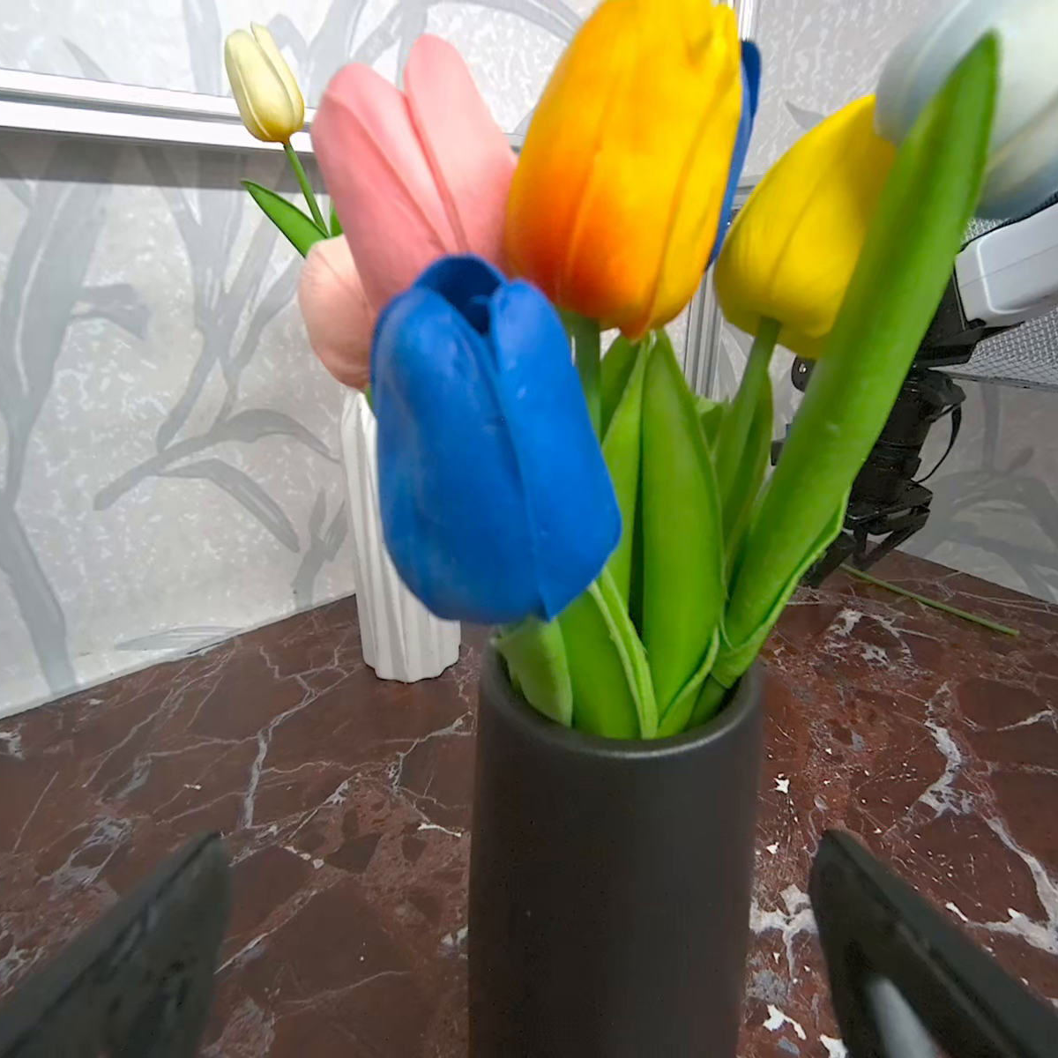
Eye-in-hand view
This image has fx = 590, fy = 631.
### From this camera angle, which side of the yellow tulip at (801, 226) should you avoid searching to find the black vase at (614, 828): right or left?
right

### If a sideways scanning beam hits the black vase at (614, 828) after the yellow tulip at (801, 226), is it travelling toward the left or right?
left

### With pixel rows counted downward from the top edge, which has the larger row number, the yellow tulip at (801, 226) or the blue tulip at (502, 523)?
the blue tulip

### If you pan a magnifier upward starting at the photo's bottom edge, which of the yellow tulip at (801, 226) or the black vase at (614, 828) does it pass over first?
the black vase

